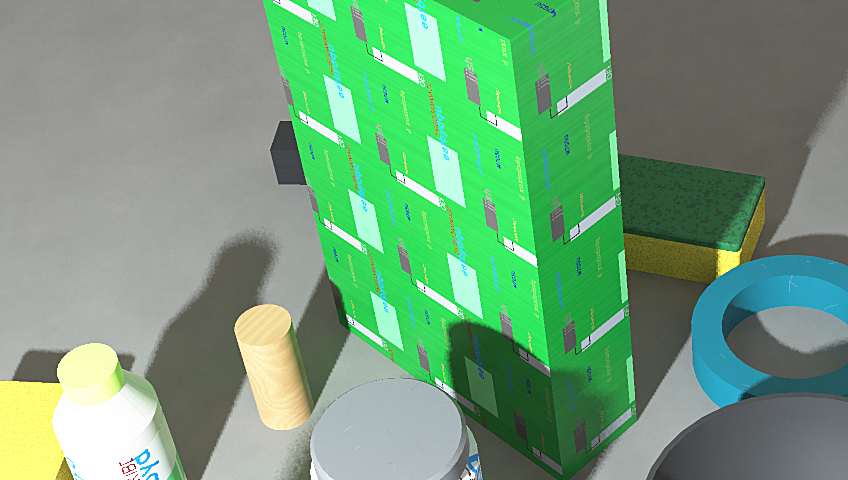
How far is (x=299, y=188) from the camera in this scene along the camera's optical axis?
108.2 cm

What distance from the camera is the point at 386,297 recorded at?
0.918 meters

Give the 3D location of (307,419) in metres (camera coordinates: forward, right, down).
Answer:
(0.937, -0.064, 0.099)

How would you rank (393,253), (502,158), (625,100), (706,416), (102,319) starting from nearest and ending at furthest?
(502,158), (706,416), (393,253), (102,319), (625,100)

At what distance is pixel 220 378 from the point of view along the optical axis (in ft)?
3.179

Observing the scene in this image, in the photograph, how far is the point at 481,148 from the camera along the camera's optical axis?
754 mm

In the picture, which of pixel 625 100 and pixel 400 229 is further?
pixel 625 100

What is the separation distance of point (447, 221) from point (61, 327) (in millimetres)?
309

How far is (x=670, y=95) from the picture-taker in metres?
1.100

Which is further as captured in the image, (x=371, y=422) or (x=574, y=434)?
(x=574, y=434)

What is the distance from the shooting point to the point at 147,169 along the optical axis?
1.116 metres

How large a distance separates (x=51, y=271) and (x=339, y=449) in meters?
0.372

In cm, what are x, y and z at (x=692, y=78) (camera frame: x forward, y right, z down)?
(111.0, 17.5, -10.5)

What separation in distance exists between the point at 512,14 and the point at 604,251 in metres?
0.152

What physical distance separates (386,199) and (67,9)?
1.657 ft

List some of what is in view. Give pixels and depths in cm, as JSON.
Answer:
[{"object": "sponge", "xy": [688, 218], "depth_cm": 96.3}]

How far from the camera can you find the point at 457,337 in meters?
0.879

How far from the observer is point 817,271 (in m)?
0.935
